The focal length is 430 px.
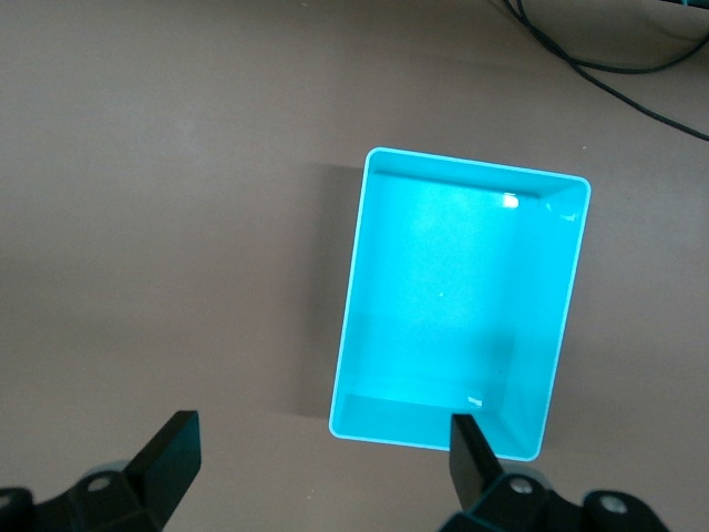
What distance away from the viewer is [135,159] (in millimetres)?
544

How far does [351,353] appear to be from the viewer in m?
0.57

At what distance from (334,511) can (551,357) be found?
1.188ft

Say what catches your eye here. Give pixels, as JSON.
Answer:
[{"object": "turquoise bin", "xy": [355, 321]}]

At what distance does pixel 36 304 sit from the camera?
561mm

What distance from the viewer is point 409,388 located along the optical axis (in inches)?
22.59

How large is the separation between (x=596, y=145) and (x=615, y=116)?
4.3 centimetres

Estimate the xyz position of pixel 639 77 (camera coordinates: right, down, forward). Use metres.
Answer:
(0.359, -0.242, 0.539)

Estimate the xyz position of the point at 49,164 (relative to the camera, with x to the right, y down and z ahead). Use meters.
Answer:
(-0.395, -0.132, 0.544)

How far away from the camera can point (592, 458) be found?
1.927ft

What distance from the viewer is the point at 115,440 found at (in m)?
0.58

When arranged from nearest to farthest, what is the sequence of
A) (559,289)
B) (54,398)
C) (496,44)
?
(559,289) → (496,44) → (54,398)

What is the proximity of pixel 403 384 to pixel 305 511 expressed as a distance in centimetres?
22.8

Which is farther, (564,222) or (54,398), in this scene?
(54,398)

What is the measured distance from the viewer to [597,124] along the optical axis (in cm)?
54.5

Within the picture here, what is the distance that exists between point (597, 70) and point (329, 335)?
1.584 ft

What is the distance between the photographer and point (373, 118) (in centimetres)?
54.2
